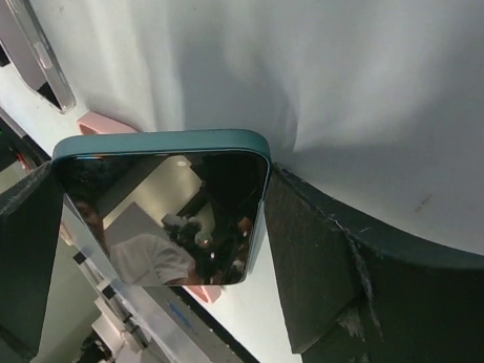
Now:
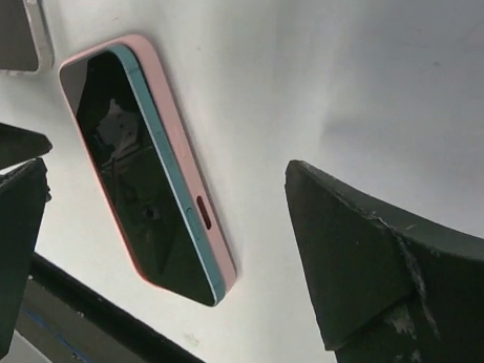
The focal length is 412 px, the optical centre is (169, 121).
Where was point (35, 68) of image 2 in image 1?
[58, 106]
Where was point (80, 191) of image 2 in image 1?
hidden
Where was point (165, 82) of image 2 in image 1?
hidden
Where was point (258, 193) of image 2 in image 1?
hidden
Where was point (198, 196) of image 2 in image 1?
hidden
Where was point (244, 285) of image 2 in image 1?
[224, 292]
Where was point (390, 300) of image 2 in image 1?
on the gripper
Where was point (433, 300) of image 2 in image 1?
on the gripper
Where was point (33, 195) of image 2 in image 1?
on the gripper
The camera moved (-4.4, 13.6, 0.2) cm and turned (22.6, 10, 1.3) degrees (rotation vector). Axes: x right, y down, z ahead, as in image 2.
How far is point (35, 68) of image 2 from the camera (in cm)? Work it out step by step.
Match in image 1: (58, 106)
Lens distortion: small
Corrected for the turn = (58, 106) rotated by (-22.6, -10, -1.3) degrees = (-34, 284)
Disparity in y = 284 - 68 = 216 px
Pixels from centre = 284 - 121 = 163 px
Depth = (focal length · move down - pixels from centre · move ahead) / disparity = (412 · 13.6 - 163 · 0.2) / 216 = (5603.2 - 32.6) / 216 = 5570.6 / 216 = 25.8 cm
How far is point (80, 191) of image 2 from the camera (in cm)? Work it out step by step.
Match in image 1: hidden, so can't triangulate
Depth ≈ 29.5 cm
